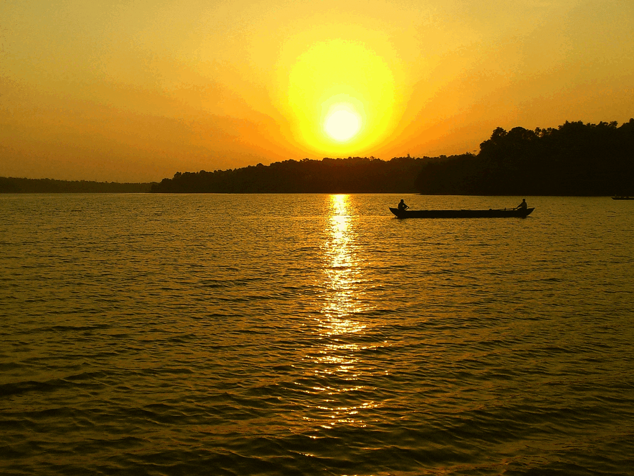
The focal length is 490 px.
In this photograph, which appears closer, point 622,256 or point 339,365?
point 339,365

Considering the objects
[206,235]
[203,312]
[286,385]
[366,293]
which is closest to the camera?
[286,385]

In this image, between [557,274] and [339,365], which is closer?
[339,365]

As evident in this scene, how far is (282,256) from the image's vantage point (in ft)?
137

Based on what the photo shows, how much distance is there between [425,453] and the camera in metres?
9.84

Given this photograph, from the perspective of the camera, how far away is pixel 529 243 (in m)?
48.8

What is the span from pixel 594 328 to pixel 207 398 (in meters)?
14.7

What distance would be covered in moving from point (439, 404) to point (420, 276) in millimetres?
19442

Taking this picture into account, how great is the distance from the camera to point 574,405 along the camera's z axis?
39.4 ft

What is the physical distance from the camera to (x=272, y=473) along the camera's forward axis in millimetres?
9156

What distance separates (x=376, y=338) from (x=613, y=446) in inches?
334

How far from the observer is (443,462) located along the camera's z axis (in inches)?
375

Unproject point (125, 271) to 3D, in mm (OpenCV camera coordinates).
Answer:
(-12660, 2229, 32312)

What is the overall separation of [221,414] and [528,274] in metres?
25.1

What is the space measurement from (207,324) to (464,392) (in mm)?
10596

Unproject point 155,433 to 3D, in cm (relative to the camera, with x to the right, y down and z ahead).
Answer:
(-351, 423, 1060)

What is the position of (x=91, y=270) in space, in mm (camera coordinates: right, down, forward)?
(-15071, 2177, 32750)

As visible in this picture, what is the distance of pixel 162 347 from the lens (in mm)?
16469

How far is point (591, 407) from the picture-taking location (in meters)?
11.9

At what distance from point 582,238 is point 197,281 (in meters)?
42.5

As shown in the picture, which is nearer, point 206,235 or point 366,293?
point 366,293

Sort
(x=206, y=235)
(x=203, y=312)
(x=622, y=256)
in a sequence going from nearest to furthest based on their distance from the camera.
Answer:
(x=203, y=312) → (x=622, y=256) → (x=206, y=235)

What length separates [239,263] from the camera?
3697 cm
